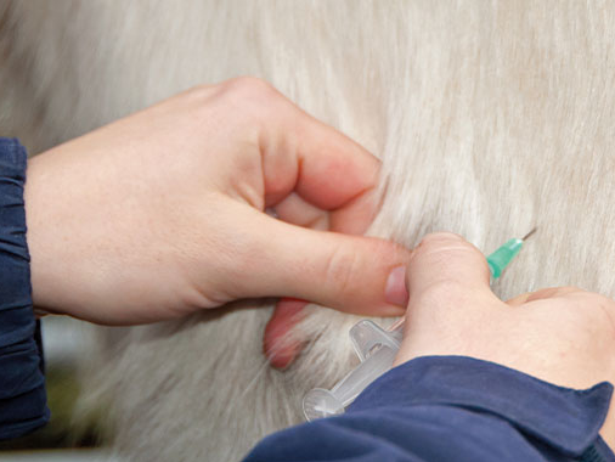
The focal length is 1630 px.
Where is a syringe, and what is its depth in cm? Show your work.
Pixel: (384, 348)
Edges: (304, 411), (535, 226)
Apparent span = sqrt((535 - 304)^2 + (411 - 226)^2) = 296 px
True span: about 11.5 cm
Depth = focal length * true span / apparent span = 1630 * 11.5 / 296 = 63.3 cm
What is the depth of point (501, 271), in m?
0.61
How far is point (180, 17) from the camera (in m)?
0.71
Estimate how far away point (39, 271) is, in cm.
66.4
